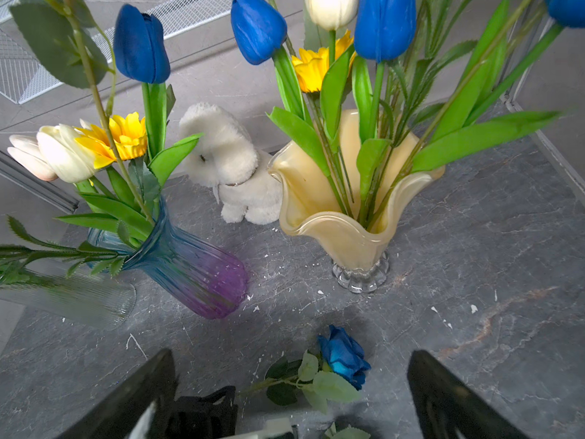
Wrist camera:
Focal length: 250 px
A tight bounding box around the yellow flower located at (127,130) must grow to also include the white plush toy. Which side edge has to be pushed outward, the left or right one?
right
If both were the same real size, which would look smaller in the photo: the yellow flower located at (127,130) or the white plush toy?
the white plush toy
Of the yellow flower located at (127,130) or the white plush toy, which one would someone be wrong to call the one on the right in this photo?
the yellow flower
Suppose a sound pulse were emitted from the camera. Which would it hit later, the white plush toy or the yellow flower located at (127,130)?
the white plush toy
